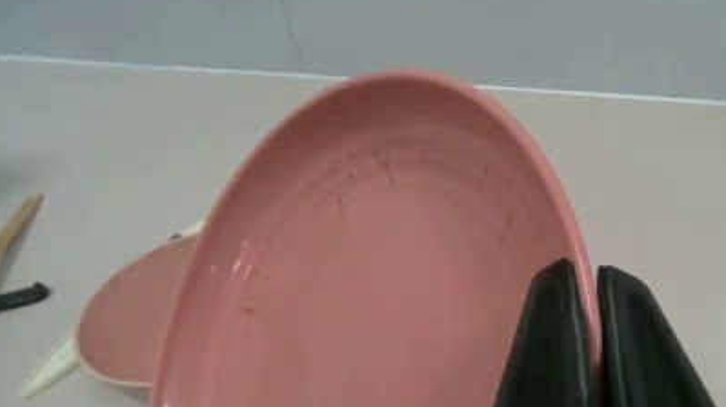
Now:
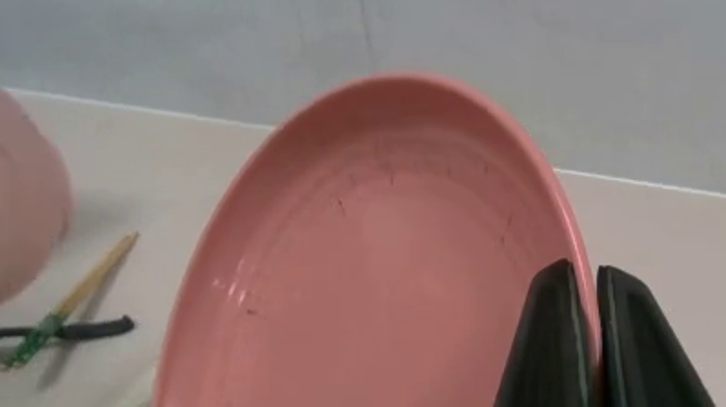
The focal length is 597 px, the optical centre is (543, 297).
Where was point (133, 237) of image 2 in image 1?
[37, 199]
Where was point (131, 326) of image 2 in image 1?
[45, 293]
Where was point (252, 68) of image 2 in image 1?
[143, 0]
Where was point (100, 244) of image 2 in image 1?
[1, 209]
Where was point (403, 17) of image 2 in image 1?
out of view
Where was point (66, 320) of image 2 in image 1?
out of view
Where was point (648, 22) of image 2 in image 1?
out of view
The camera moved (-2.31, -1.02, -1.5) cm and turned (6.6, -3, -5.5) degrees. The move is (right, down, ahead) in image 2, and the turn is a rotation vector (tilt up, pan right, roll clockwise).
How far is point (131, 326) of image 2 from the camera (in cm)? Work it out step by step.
Match in image 1: (45, 293)
Lens distortion: small
Without the rotation = (45, 293) rotated by (-6.6, 3, 5.5) degrees = (95, 316)
Parallax in x = 95 - 131 = -36 px
Pixels from centre = 95 - 543 = -448 px
Depth = (focal length * move right - pixels from centre * move ahead) / parallax = (597 * (-2.31) - (-448) * (-1.5)) / (-36) = (-1379.07 - 672) / (-36) = -2051.07 / (-36) = 57.0 cm
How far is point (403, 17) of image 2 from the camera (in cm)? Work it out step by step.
Match in image 1: out of view, so can't triangulate
Depth ~ 70.3 cm
